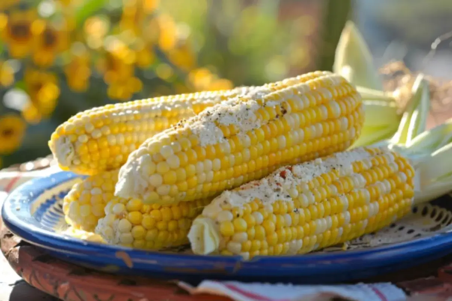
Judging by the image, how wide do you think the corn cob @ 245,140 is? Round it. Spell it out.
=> five centimetres
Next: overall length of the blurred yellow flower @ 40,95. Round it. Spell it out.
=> six centimetres
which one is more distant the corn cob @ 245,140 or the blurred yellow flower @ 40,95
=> the blurred yellow flower
